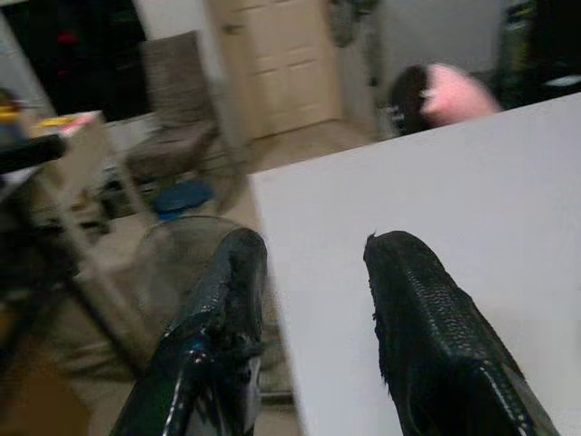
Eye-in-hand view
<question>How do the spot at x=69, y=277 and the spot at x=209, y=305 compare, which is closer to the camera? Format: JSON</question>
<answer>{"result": "spot at x=209, y=305"}</answer>
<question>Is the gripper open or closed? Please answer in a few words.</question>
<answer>It is open.</answer>
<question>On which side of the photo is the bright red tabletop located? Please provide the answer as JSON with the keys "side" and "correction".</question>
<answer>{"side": "right", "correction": "The tabletop is white, not bright red."}</answer>
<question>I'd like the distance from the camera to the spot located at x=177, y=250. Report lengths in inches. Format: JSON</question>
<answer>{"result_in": 35.4}</answer>
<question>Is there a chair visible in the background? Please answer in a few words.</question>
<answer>Yes, there is.</answer>
